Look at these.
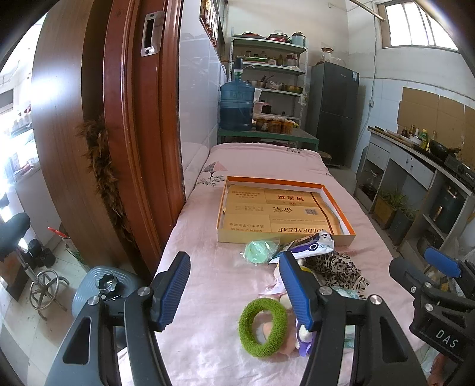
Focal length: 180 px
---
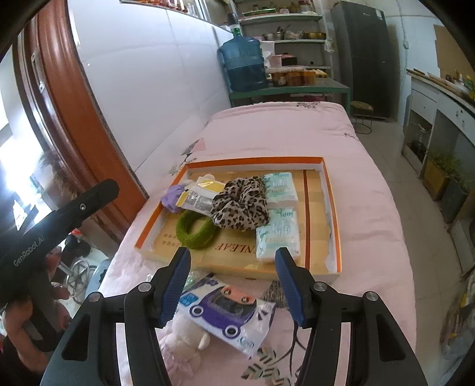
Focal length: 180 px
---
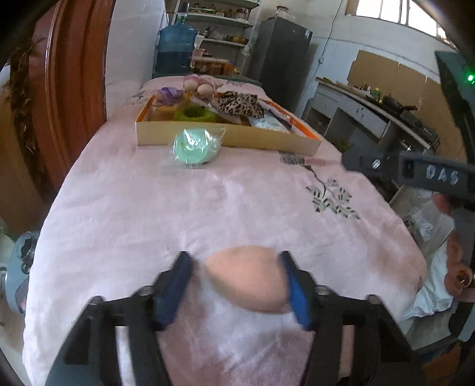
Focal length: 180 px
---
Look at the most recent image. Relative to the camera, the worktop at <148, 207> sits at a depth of 14.3 cm.
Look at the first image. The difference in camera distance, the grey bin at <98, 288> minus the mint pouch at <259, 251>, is 9.7 cm.
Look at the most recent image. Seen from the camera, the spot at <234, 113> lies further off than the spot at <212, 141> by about 8.8 cm.
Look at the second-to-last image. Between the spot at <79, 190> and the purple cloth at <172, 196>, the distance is 25.7 cm.
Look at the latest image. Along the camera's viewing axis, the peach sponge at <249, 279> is 9.9 cm out.
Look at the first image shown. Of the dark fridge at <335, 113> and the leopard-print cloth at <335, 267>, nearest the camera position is the leopard-print cloth.
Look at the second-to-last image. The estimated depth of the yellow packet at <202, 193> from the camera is 28.9 cm.
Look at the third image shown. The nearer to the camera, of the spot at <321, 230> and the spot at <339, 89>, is the spot at <321, 230>.
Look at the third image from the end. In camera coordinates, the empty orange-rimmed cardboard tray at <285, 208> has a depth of 44.1 cm.
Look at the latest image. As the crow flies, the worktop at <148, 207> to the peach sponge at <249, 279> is 10.2 cm.
